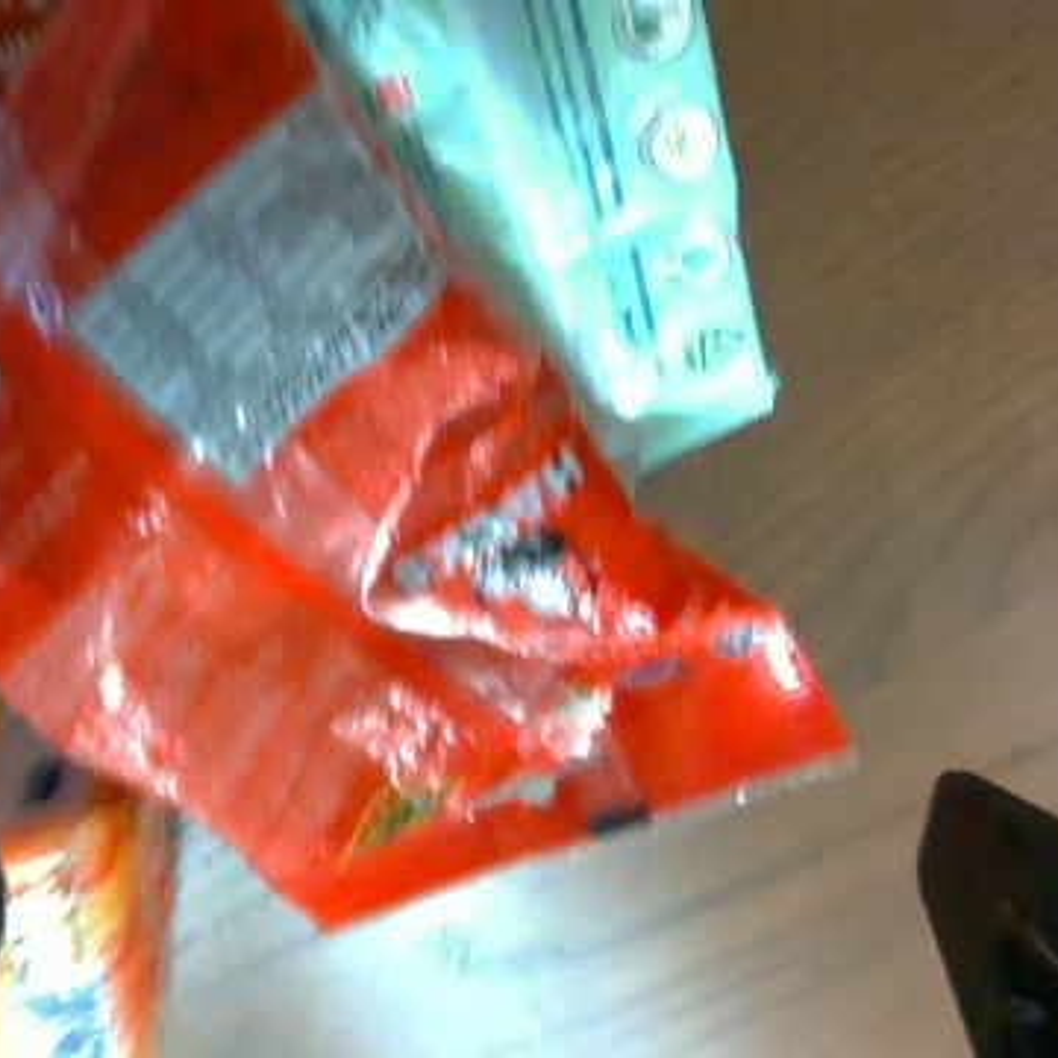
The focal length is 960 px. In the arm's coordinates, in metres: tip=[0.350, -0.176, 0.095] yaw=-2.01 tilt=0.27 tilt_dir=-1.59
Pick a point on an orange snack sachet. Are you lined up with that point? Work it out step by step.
Orange snack sachet: pixel (174, 439)
Where the gripper would land: (352, 644)
Error right in the picture ≈ -0.023 m
Error up in the picture ≈ 0.035 m
Picture right, in the arm's axes = (cos(yaw), sin(yaw)) = (cos(-2.01), sin(-2.01)) = (-0.425, -0.905)
Picture up, in the arm's axes = (-sin(yaw), cos(yaw)) = (0.905, -0.425)
Move = error right · picture right + error up · picture up = -0.023 · (-0.425, -0.905) + 0.035 · (0.905, -0.425) = (0.041, 0.006) m
Goal = tip + move = (0.350, -0.176) + (0.041, 0.006) = (0.391, -0.170) m
Length of the move = √(0.041² + 0.006²) = 0.041 m
Lined up (within 0.02 m)? 0.041 ≥ 0.02, so no
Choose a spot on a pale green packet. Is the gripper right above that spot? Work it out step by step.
Pale green packet: pixel (542, 101)
Where the gripper would land: (352, 644)
Error right in the picture ≈ 0.035 m
Error up in the picture ≈ 0.078 m
Picture right, in the arm's axes = (cos(yaw), sin(yaw)) = (cos(-2.01), sin(-2.01)) = (-0.425, -0.905)
Picture up, in the arm's axes = (-sin(yaw), cos(yaw)) = (0.905, -0.425)
Move = error right · picture right + error up · picture up = 0.035 · (-0.425, -0.905) + 0.078 · (0.905, -0.425) = (0.056, -0.065) m
Goal = tip + move = (0.350, -0.176) + (0.056, -0.065) = (0.406, -0.241) m
Length of the move = √(0.056² + (-0.065)²) = 0.086 m
Lined up (within 0.02 m)? 0.086 ≥ 0.02, so no
